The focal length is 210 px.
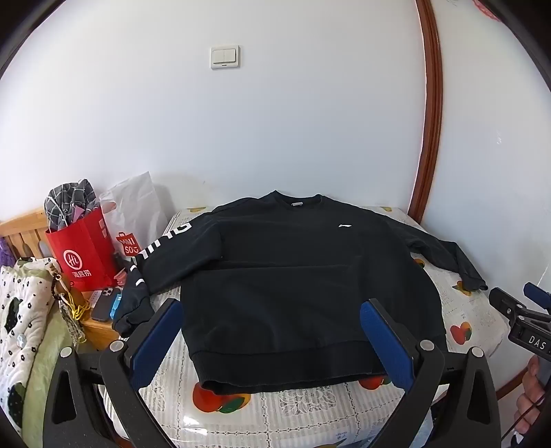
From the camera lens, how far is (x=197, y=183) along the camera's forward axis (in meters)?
0.684

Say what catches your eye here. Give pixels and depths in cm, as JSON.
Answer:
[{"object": "black sweatshirt", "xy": [303, 276], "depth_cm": 42.2}]

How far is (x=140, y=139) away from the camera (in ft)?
1.856

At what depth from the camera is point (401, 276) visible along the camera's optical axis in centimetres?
41.7

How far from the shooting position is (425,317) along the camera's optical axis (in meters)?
0.315

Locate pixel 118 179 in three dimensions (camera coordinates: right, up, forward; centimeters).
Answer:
(-57.9, 22.4, 62.0)

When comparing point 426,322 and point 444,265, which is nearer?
point 426,322

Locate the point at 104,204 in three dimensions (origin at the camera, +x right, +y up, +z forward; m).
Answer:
(-0.525, 0.108, 0.506)

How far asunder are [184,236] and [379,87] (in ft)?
2.717

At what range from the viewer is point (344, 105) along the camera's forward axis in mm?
591

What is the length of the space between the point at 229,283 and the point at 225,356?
0.527 feet

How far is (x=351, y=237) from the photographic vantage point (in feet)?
1.846

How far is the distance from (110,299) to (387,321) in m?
0.740

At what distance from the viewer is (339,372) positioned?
0.250m

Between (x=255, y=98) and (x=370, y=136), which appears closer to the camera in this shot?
(x=255, y=98)

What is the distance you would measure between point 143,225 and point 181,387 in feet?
1.777

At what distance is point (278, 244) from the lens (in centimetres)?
53.1

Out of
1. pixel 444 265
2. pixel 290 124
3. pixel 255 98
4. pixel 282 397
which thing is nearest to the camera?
pixel 282 397
